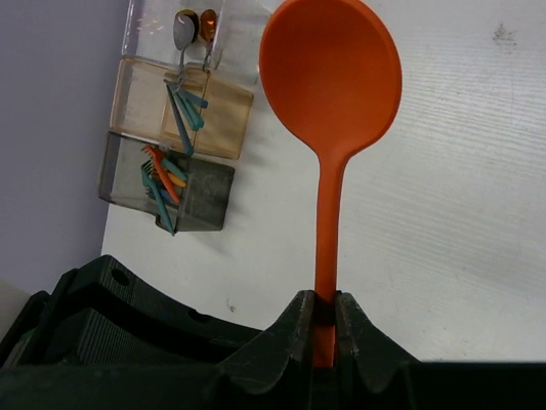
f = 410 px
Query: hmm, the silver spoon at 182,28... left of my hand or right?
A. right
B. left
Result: B.
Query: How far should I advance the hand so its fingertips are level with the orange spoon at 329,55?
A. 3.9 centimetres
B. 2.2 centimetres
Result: A.
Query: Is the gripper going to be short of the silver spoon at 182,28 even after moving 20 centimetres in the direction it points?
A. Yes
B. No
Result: A.
